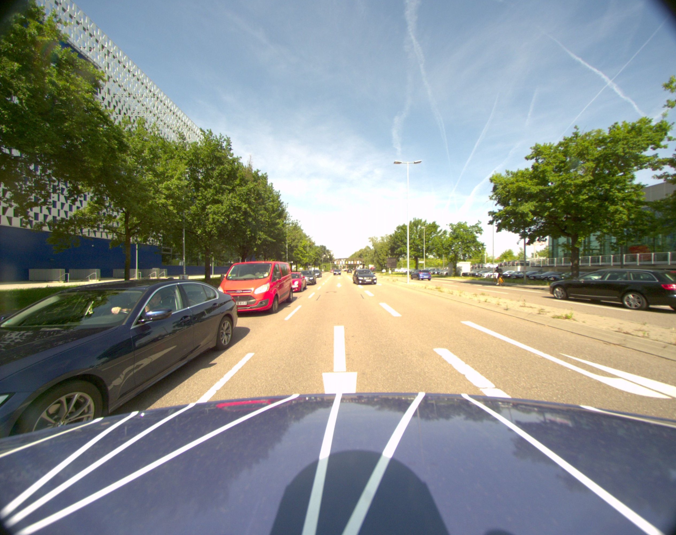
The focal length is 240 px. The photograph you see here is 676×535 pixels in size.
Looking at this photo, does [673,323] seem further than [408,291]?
No

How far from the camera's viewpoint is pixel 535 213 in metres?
18.2

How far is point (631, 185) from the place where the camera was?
55.6 feet

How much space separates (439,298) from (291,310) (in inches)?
284

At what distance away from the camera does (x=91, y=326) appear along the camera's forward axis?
3809 millimetres

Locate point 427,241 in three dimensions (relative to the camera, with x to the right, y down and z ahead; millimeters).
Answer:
(20031, -5784, 54382)

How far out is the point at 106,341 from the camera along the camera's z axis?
8.43 ft

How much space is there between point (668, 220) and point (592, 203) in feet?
24.8

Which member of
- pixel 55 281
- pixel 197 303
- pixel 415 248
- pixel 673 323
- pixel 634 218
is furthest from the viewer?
pixel 415 248

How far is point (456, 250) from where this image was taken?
36432 millimetres

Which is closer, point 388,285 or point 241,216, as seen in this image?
point 388,285

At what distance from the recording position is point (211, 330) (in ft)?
14.0

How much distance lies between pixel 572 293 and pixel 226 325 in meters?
14.0

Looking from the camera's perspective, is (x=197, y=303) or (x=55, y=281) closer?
(x=197, y=303)

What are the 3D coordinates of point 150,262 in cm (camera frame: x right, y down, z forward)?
(-2769, -71, 3640)

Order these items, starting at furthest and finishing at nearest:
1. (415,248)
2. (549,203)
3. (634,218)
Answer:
(415,248) > (549,203) > (634,218)

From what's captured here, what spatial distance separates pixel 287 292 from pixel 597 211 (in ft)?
70.8

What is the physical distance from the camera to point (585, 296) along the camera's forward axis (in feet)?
33.1

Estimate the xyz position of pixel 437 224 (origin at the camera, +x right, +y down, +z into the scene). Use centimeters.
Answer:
(2309, -983, 5655)

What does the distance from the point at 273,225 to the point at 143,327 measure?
34.6 meters

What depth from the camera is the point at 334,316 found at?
8.65 metres

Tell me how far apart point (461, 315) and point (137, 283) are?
28.9 metres

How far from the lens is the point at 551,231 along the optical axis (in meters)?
21.4
